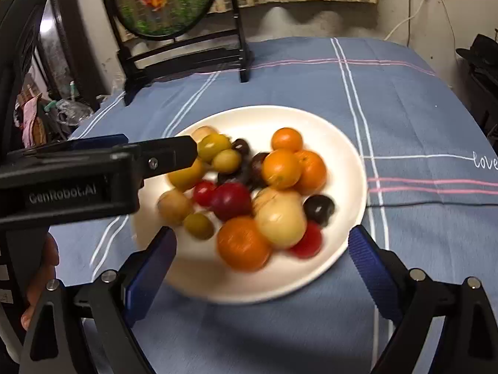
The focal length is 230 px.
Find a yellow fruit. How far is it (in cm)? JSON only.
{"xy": [187, 176], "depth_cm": 22.0}
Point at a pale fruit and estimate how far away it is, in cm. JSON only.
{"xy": [280, 216], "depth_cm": 16.0}
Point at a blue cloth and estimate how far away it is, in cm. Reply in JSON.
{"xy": [433, 109], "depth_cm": 29.0}
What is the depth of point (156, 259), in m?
0.086
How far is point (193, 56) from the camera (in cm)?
50.8
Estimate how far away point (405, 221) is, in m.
0.189
